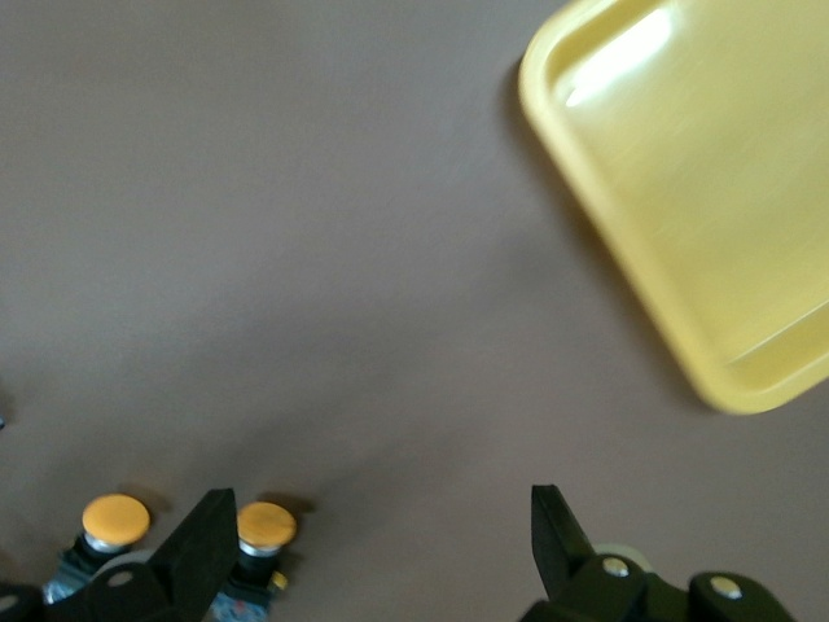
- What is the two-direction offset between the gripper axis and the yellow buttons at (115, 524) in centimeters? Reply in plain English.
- The alignment correction needed for the yellow buttons at (115, 524) in the gripper's own frame is 18 centimetres left and 9 centimetres down.
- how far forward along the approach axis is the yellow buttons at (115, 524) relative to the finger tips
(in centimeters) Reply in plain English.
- Depth-wise, along the approach, the yellow buttons at (115, 524) lie in front of the fingers by 14 centimetres.
